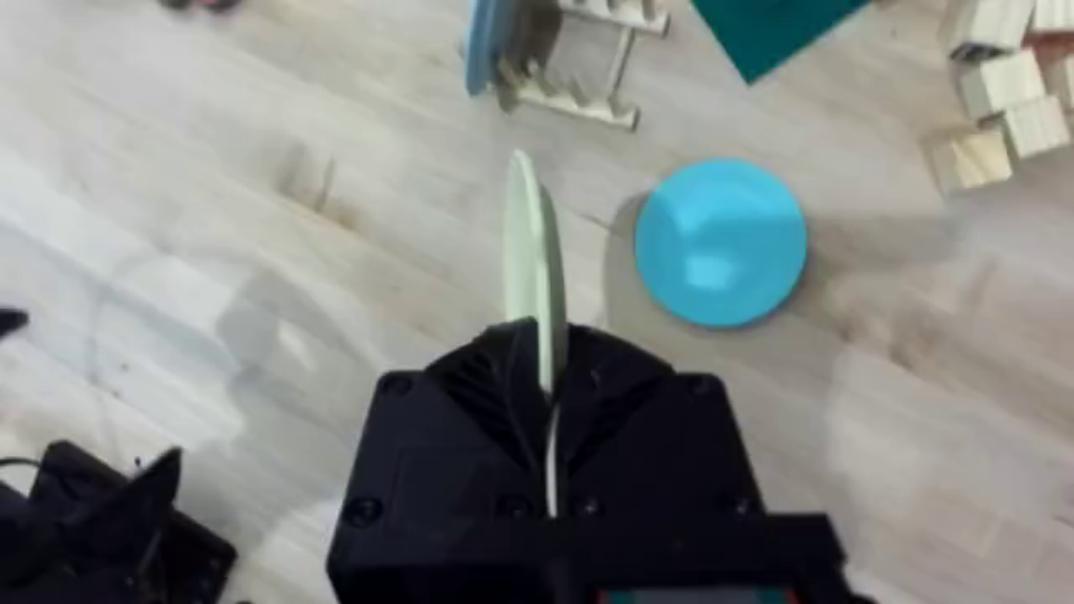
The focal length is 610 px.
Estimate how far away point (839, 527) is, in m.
0.424
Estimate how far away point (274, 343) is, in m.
0.505
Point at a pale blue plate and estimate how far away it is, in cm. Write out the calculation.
Location: (722, 235)
Opposite edges: (635, 243), (806, 243)
Span in pixels = 806 - 635 = 171 px
Actual span ~ 11.4 cm
Distance from the camera = focal length * actual span / span in pixels = 610 * 11.4 / 171 = 40.7 cm
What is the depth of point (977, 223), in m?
0.399
